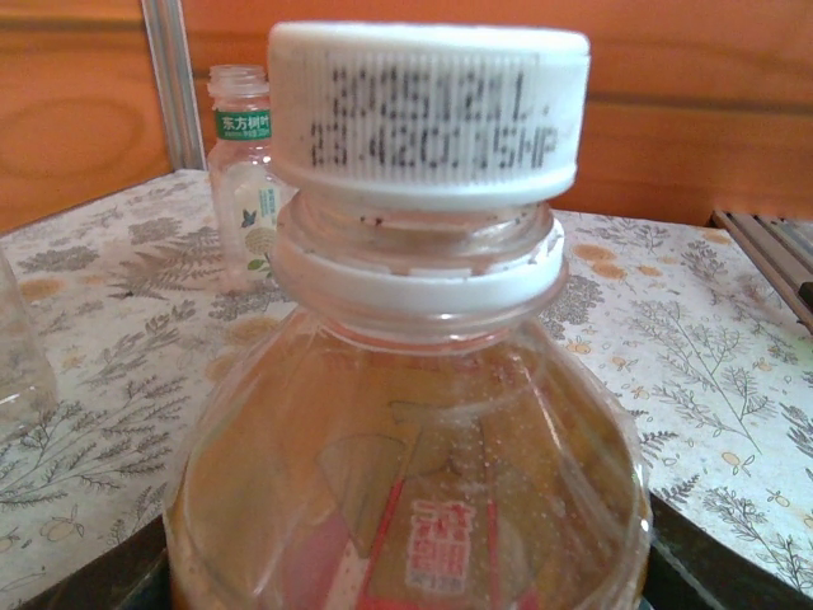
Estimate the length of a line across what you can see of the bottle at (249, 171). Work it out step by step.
Physical span ≈ 15.1 cm
Edge pixels: (237, 64), (261, 279)
Span in the image = √((261 − 237)² + (279 − 64)²) = 216 px
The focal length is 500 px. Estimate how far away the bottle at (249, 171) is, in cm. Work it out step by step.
Distance = focal length × physical span / span in the image = 500 × 15.1 / 216 = 35.0 cm
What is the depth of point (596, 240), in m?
0.51
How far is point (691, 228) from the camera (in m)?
0.55
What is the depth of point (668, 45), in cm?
53.1
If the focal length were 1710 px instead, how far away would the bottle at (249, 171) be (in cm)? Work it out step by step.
Distance = focal length × physical span / span in the image = 1710 × 15.1 / 216 = 119.5 cm
